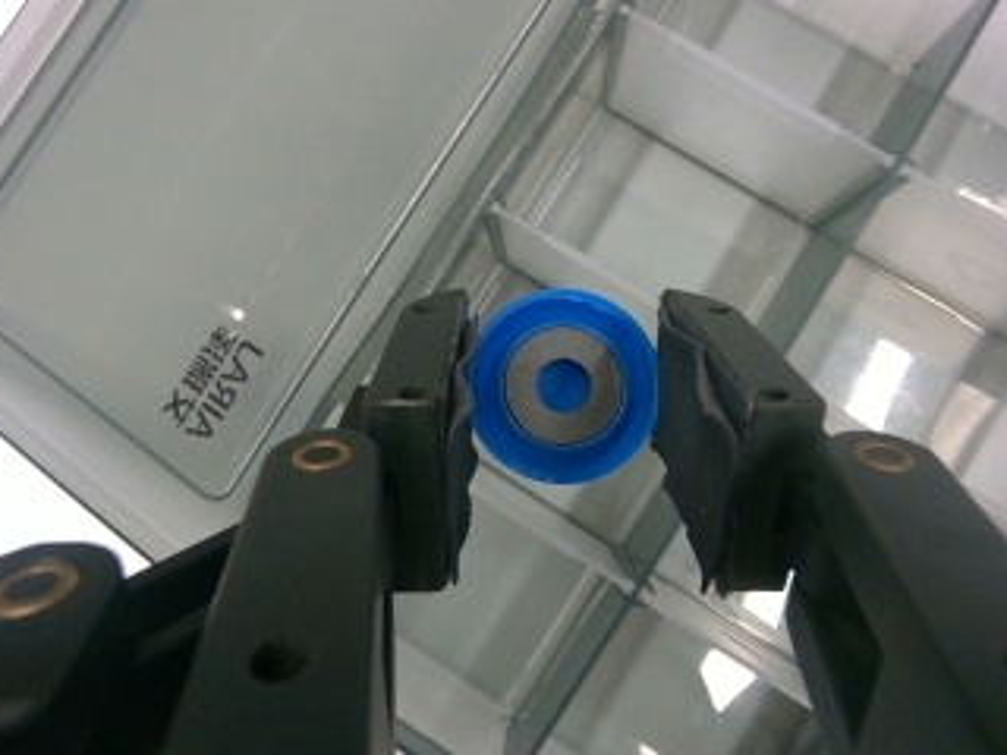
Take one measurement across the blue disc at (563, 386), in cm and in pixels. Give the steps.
Physical size: about 2.7 cm
Edge pixels: (563, 290), (563, 482)
Size in pixels = 482 - 290 = 192 px
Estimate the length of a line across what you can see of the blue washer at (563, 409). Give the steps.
Physical size: about 2.7 cm
Edge pixels: (563, 290), (563, 482)
Size in pixels = 482 - 290 = 192 px
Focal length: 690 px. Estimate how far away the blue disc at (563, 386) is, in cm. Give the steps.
Depth = focal length * physical size / size in pixels = 690 * 2.7 / 192 = 9.7 cm
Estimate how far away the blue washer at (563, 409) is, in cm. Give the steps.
Depth = focal length * physical size / size in pixels = 690 * 2.7 / 192 = 9.7 cm
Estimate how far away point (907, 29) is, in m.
0.177
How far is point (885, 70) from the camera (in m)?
0.176
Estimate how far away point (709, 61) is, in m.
0.137
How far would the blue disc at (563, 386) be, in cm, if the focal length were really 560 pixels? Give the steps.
Depth = focal length * physical size / size in pixels = 560 * 2.7 / 192 = 7.9 cm
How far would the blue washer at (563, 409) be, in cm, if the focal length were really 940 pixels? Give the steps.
Depth = focal length * physical size / size in pixels = 940 * 2.7 / 192 = 13.2 cm
